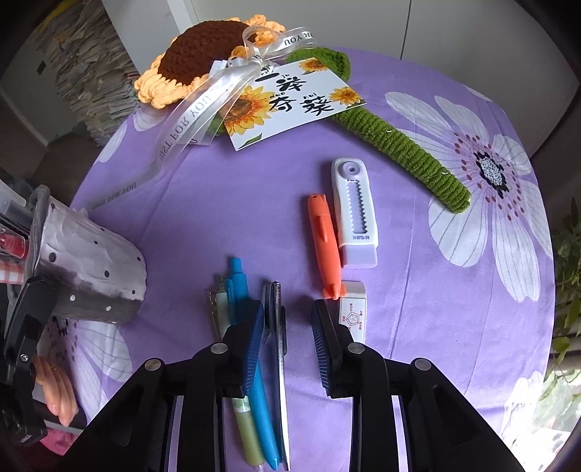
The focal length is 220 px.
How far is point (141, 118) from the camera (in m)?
0.221
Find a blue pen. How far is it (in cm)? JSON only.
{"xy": [257, 395], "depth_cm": 10.4}
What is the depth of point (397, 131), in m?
0.137
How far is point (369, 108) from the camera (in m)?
0.178
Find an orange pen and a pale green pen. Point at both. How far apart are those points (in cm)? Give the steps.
Orange pen: pixel (319, 215), depth ≈ 13.1 cm
Pale green pen: pixel (218, 298), depth ≈ 12.7 cm
Offset across the image ≈ 7.8 cm
Depth offset = 13.1 - 12.7 = 0.4 cm
Straight-line distance = sqrt(offset across the image^2 + depth offset^2) = sqrt(7.8^2 + 0.4^2) = 7.8 cm
